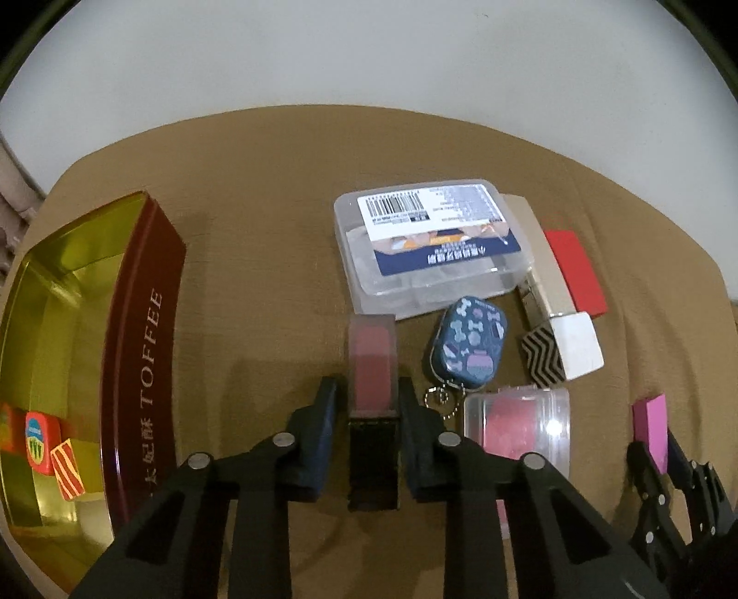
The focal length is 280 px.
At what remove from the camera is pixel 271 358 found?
12.8 cm

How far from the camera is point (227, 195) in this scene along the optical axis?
0.171 meters

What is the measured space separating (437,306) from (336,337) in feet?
0.163

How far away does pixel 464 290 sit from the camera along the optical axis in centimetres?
12.3

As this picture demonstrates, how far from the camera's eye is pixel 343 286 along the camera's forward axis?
5.66 inches

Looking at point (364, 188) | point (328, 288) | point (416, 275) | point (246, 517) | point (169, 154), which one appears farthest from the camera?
point (169, 154)

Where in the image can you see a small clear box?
[521, 424]

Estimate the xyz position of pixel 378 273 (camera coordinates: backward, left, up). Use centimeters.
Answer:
(-11.0, -0.5, 1.3)

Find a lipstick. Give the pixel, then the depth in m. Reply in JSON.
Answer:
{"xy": [371, 364], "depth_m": 0.112}

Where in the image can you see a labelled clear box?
(429, 244)

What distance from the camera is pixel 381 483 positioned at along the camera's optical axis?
0.094m

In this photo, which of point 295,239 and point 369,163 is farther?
point 369,163

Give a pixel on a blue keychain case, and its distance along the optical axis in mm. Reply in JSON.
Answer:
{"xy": [468, 343], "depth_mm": 111}

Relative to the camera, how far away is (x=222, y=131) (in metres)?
0.209

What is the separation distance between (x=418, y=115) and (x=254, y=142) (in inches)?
5.79

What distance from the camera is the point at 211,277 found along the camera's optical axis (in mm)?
145

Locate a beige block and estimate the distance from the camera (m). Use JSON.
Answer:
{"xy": [540, 258], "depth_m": 0.134}

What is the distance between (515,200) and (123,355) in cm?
22.2

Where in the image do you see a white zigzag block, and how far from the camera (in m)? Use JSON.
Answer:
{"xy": [565, 350], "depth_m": 0.101}

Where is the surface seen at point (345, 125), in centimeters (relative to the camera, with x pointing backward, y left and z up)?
(-20.5, 1.7, 15.4)

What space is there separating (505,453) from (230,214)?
0.667 feet

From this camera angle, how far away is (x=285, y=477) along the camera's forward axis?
2.59 inches

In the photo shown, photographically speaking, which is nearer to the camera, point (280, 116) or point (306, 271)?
point (306, 271)
